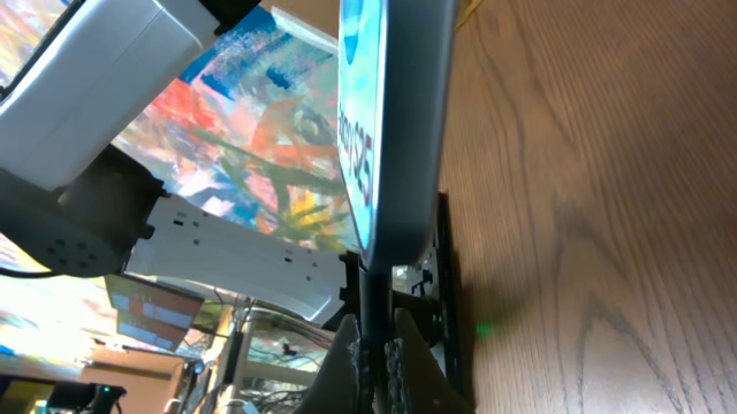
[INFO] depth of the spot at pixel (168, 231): 31.1 centimetres.
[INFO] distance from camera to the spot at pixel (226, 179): 118.7 centimetres.
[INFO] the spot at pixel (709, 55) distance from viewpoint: 30.3 centimetres.
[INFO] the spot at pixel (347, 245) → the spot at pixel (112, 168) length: 121.2 centimetres.
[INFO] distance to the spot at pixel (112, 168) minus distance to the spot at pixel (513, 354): -7.5 centimetres.
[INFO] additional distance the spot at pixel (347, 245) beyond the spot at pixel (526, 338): 112.1 centimetres.
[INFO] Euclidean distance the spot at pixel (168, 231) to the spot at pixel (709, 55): 46.9 centimetres.
